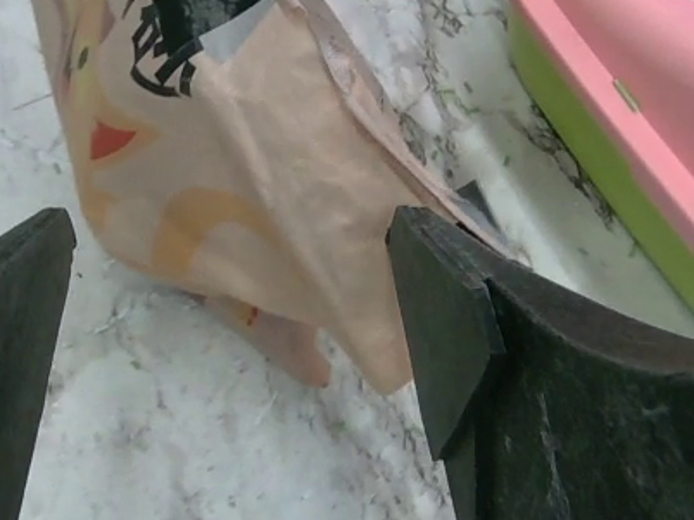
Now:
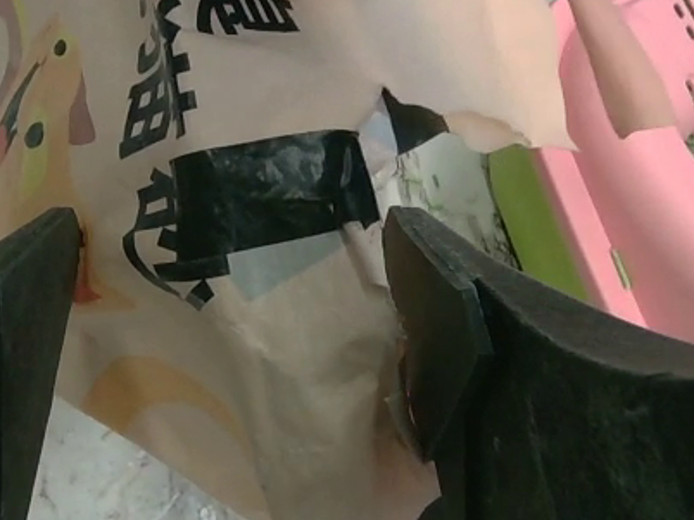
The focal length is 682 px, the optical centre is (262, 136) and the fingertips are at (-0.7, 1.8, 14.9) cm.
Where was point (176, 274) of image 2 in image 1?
[168, 69]
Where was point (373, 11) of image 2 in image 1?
out of view
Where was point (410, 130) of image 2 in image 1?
out of view
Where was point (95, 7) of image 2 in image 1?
out of view
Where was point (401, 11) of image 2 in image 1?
out of view
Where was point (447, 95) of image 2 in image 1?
out of view
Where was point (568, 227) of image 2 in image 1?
[571, 73]
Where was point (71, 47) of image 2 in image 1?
out of view
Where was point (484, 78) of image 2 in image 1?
out of view
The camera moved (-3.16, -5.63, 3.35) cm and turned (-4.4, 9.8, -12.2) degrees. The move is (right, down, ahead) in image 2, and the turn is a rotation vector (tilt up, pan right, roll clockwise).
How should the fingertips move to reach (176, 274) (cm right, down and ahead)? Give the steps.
Match in image 1: (168, 69)
Lens distortion: small
Corrected for the turn = (168, 69) rotated by (4.4, -9.8, 12.2) degrees = (67, -20)
Parallax in y = -20 - 274 = -294 px
Pixels from centre = -20 - 136 = -156 px
Depth = (focal length · move down - pixels from centre · move ahead) / parallax = (682 · (-5.63) - (-156) · 3.35) / (-294) = (-3839.66 - (-522.6)) / (-294) = -3317.06 / (-294) = 11.3 cm
Right of the camera = (x - centre x) · depth / focal length = (176 - 262) · 11.3 / 682 = -1.4 cm
Down from the camera = (y - centre y) · depth / focal length = (274 - 136) · 11.3 / 682 = 2.3 cm
From the fingertips = (right, down, depth) - fingertips = (-1.4, 2.3, 11.3) - (-0.7, 1.8, 14.9) = (-0.7, 0.5, -3.6) cm
Would the fingertips close on that exact spot? no
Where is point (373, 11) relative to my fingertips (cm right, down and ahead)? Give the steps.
Match in image 1: out of view, so can't triangulate
Depth ≈ 14.8 cm
Right of the camera = (x - centre x) · depth / focal length = (373 - 262) · 14.8 / 682 = 2.4 cm
Down from the camera = (y - centre y) · depth / focal length = (11 - 136) · 14.8 / 682 = -2.7 cm
From the fingertips = (right, down, depth) - fingertips = (2.4, -2.7, 14.8) - (-0.7, 1.8, 14.9) = (3.1, -4.5, -0.1) cm
Would the fingertips close on that exact spot? no
